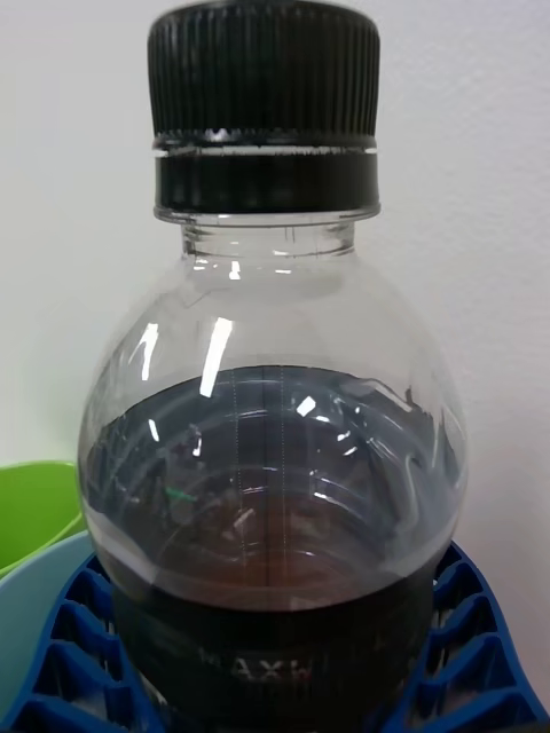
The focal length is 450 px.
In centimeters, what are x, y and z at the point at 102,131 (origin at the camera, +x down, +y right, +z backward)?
(-14.0, -9.8, -26.2)

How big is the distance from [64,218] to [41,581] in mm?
251

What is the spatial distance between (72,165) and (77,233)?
0.043 metres

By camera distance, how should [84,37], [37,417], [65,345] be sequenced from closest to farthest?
[84,37], [65,345], [37,417]

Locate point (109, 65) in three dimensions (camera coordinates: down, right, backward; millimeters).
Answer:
(-168, -89, -245)

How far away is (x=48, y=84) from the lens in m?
0.276

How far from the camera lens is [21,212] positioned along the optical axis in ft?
1.116

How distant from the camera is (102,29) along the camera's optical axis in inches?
9.48

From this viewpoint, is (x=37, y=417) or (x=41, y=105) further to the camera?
(x=37, y=417)

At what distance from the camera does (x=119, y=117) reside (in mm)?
253

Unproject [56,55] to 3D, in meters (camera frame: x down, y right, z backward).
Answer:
(-0.187, -0.127, -0.264)

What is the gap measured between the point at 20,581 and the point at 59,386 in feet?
0.532

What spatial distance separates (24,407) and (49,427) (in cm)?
4.1

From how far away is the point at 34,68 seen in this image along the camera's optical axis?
27.9 cm

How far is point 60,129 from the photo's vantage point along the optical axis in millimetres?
283

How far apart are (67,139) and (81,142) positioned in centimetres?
1.5

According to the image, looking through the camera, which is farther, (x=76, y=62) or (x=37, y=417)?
(x=37, y=417)

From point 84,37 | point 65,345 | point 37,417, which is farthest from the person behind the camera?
point 37,417

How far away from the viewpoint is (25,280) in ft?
1.215

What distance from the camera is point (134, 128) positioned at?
25.2 centimetres

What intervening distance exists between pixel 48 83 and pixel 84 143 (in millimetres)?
46

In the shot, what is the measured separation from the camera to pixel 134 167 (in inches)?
10.24

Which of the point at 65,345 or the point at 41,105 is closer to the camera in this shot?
the point at 41,105
